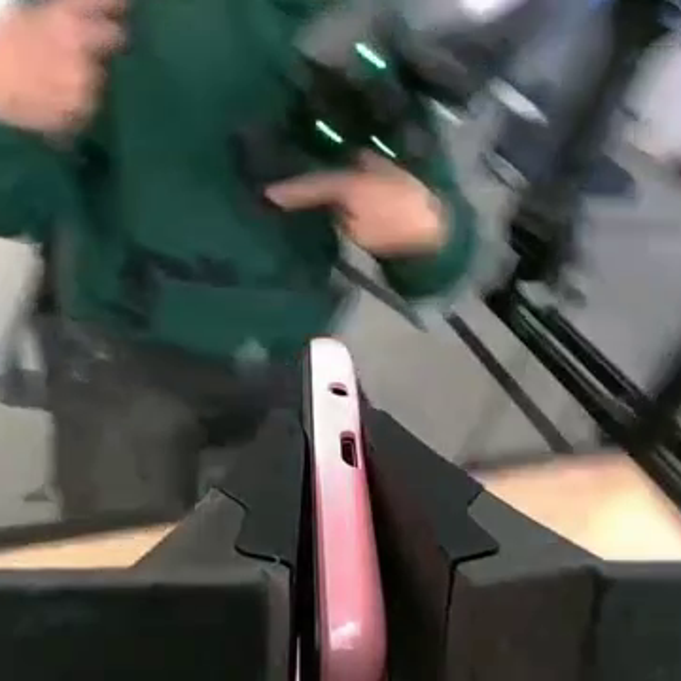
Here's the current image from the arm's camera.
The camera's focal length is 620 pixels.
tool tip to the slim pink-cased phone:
1.1 inches
